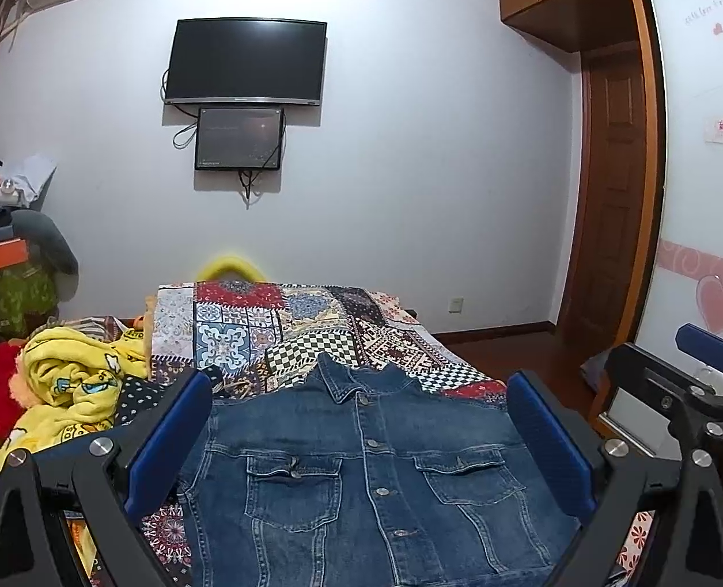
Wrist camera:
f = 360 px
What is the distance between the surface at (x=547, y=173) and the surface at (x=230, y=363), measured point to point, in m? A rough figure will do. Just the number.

2.1

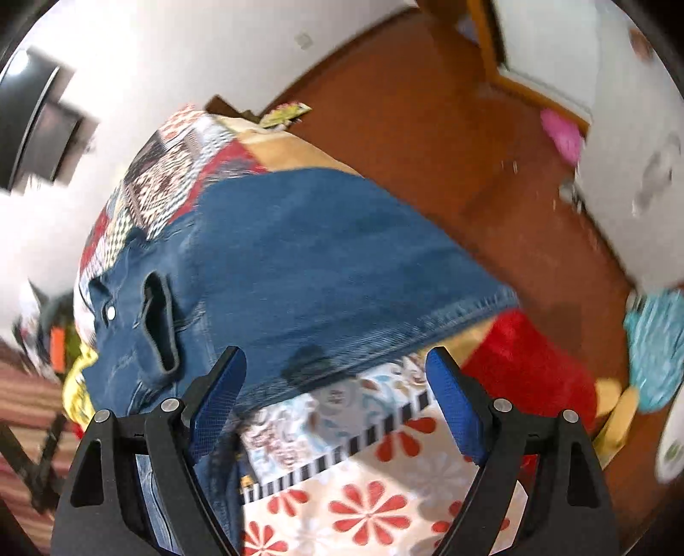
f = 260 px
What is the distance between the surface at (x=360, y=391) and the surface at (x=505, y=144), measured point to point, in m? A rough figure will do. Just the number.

0.8

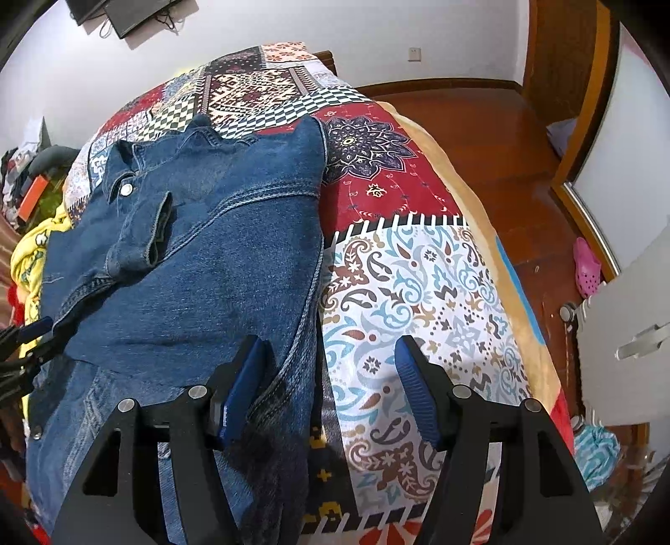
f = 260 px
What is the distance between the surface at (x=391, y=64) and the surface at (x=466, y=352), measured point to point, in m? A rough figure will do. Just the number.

1.6

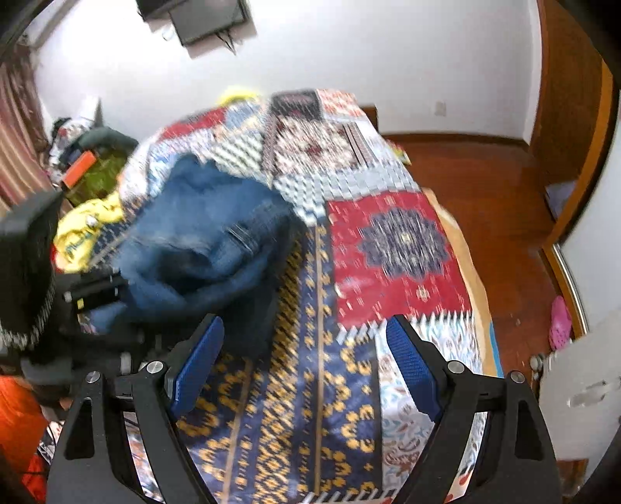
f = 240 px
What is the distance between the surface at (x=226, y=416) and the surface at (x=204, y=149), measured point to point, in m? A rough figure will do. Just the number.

0.6

